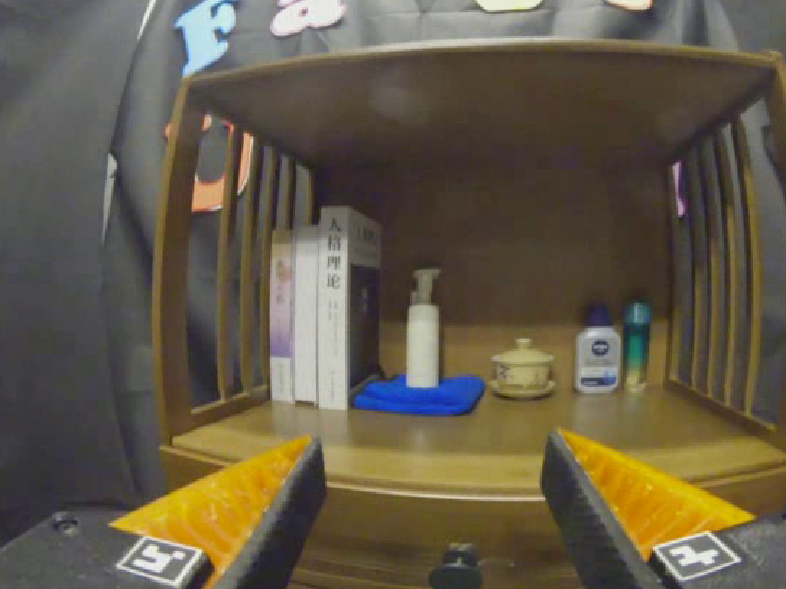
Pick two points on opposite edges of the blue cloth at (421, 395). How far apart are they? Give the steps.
Physical size ≈ 14.7 cm
Endpoints: (357, 395), (480, 395)
Size in pixels = 480 - 357 = 123 px
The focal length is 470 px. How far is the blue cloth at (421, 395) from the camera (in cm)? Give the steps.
Distance = focal length · physical size / size in pixels = 470 · 14.7 / 123 = 56.2 cm
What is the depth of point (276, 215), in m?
0.565
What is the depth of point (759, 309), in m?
0.357
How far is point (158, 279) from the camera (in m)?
0.348
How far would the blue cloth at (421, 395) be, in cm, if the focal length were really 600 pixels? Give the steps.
Distance = focal length · physical size / size in pixels = 600 · 14.7 / 123 = 71.7 cm
